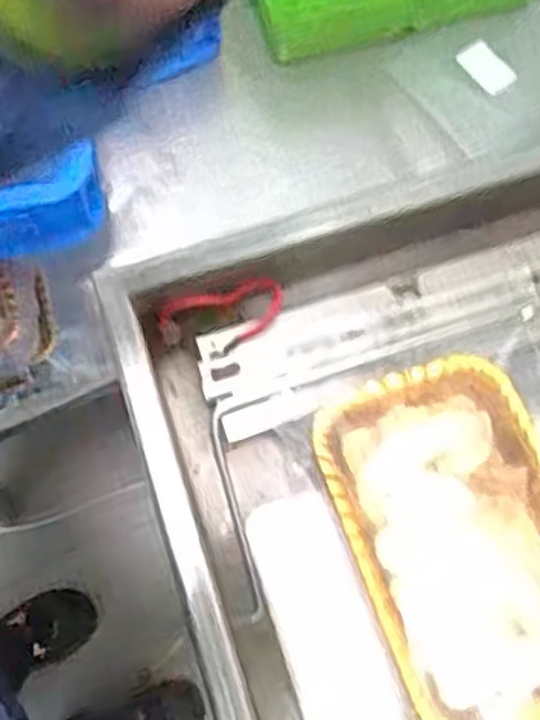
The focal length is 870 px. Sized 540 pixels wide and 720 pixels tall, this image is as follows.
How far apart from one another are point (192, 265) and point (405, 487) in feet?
0.569

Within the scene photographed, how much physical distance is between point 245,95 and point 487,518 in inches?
22.92

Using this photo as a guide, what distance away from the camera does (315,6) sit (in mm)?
817

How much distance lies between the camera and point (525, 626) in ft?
1.529

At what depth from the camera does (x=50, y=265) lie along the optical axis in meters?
0.809

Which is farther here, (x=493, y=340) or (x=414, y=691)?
(x=493, y=340)

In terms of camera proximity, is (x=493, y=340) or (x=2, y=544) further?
(x=2, y=544)

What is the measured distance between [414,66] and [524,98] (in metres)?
0.125

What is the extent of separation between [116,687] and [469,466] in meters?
0.851

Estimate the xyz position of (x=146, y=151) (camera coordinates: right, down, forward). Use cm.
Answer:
(-13.0, -22.0, 89.7)

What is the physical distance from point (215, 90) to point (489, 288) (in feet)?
1.609

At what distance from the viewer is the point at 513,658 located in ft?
1.509

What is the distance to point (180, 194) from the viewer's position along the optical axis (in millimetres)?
921

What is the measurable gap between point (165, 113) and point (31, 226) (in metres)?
0.252

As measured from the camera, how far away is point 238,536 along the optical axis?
20.35 inches

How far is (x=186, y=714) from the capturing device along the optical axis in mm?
1178

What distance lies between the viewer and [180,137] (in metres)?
0.908

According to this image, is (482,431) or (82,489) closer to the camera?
(482,431)

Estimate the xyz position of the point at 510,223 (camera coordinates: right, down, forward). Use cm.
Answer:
(16.1, -9.2, 58.2)

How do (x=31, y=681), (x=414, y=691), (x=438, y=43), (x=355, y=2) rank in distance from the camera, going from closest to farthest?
(x=414, y=691), (x=355, y=2), (x=438, y=43), (x=31, y=681)

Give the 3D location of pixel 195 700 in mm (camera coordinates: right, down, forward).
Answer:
(-99, 448, 1183)

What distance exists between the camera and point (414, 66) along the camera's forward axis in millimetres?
937

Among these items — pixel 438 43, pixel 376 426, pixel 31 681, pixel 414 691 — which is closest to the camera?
pixel 414 691
